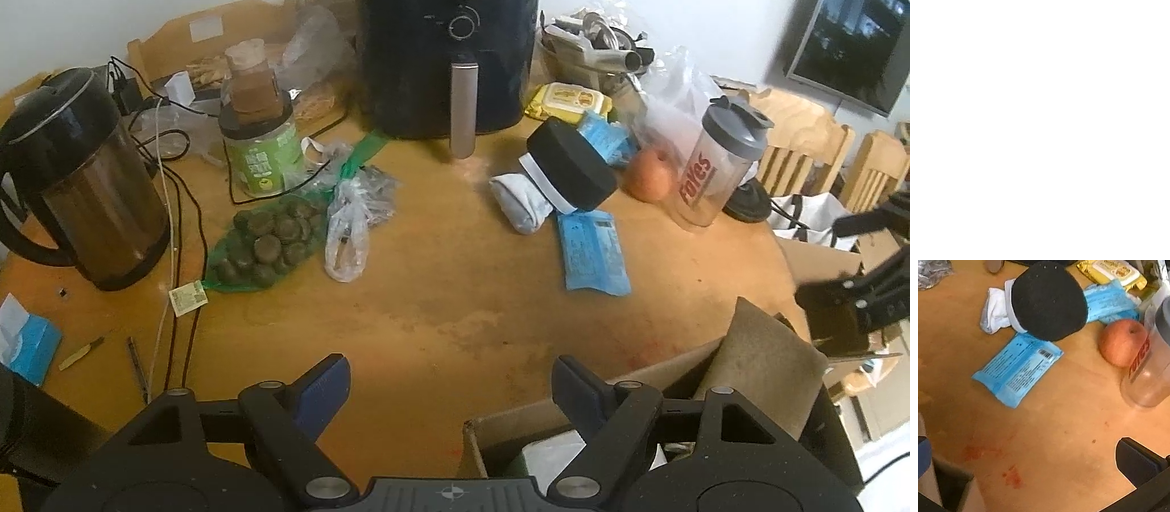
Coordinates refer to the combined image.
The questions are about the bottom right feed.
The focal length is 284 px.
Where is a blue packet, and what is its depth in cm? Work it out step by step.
Location: (1017, 368)
Edge pixels: (1001, 350), (1037, 381)
Apparent size = √((1037 - 1001)² + (381 - 350)²) = 48 px
Physical size ≈ 7.2 cm
Distance = focal length · physical size / apparent size = 284 · 7.2 / 48 = 42.6 cm
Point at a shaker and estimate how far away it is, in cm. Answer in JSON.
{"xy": [1168, 354], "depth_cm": 29.0}
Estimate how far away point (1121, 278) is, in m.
0.501
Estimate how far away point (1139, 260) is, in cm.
49.7
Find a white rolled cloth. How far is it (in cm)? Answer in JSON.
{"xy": [997, 310], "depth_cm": 42.4}
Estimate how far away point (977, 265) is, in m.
0.545
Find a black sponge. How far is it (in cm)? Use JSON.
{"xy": [1048, 301], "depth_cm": 39.9}
